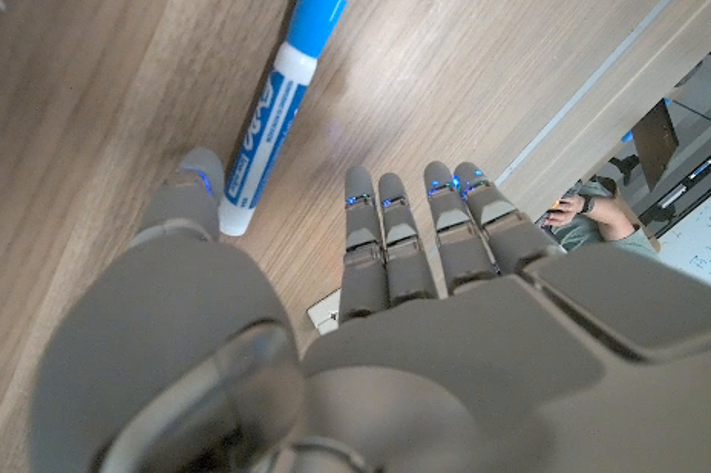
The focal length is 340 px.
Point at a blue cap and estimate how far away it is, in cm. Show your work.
Pixel: (319, 5)
Opposite edges: (297, 4), (339, 18)
Apparent span = sqrt((339 - 297)**2 + (18 - 4)**2) = 44 px
Real span ~ 1.5 cm
Distance from the camera = focal length * real span / apparent span = 340 * 1.5 / 44 = 11.6 cm
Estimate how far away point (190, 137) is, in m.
0.136
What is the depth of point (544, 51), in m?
0.211
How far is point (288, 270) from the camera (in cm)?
23.3
